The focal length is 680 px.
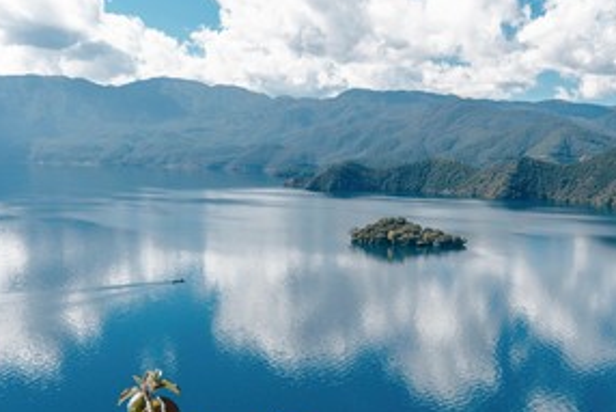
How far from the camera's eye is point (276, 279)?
255ft

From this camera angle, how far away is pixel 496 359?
52130mm

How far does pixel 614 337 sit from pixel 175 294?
41.5 meters

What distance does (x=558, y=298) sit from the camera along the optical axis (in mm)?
71771

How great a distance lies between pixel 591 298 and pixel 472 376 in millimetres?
30757

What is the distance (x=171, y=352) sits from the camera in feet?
166

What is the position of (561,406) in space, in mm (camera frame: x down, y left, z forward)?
(13230, -16621, 43222)

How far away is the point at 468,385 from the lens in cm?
4627

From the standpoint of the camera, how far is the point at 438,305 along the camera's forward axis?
6842cm

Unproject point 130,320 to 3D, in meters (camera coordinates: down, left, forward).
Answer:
(10.08, 15.27, 58.70)

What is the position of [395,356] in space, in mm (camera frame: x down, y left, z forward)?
(11835, -6836, 51733)

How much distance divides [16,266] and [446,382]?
5486cm

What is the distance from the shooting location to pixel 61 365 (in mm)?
47075

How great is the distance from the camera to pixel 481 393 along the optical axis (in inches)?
1763

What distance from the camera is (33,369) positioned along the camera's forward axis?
151 ft
